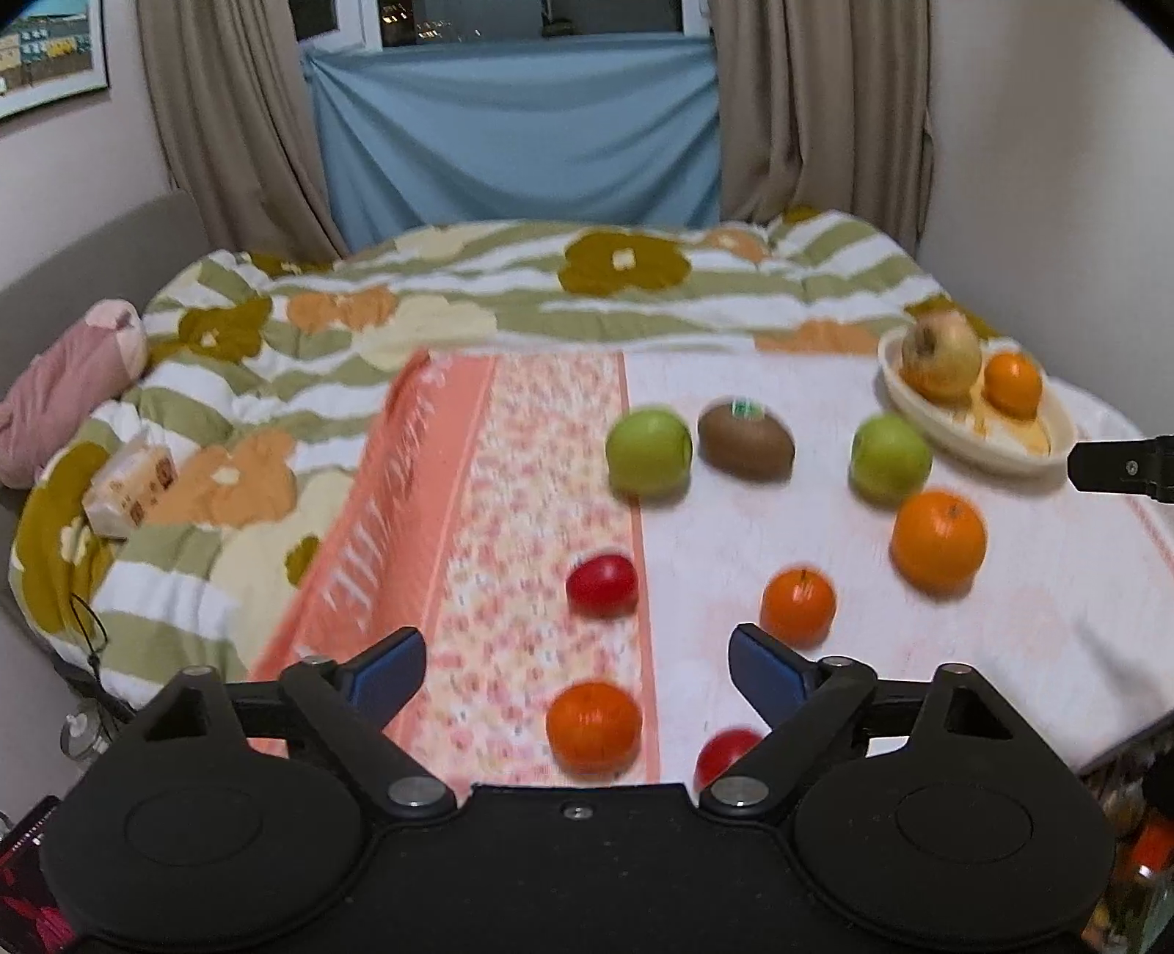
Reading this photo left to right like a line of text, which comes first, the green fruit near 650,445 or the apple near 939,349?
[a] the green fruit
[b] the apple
[a]
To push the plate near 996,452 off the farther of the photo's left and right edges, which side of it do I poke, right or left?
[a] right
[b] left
[a]
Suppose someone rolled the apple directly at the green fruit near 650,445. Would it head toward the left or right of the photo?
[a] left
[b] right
[a]
